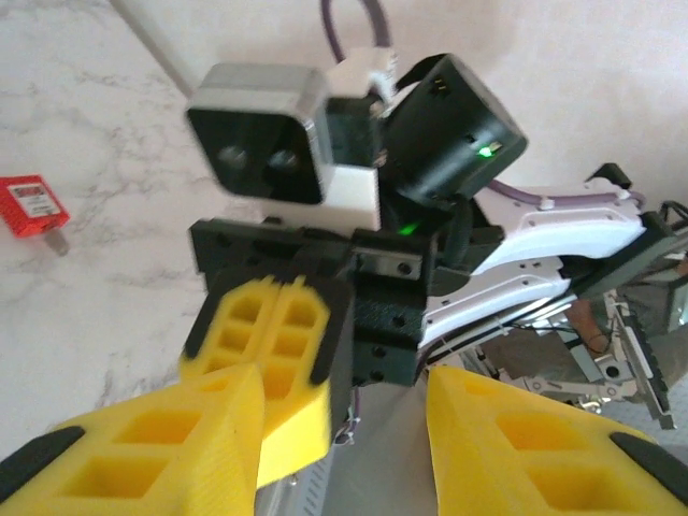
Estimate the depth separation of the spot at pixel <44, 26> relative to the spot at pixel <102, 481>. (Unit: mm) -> 428 millimetres
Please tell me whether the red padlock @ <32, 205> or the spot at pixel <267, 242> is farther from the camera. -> the red padlock @ <32, 205>
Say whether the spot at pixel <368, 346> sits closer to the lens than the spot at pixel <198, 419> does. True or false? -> false
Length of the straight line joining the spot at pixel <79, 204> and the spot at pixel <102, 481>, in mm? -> 411 millimetres
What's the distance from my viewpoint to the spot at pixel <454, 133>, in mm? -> 201 millimetres
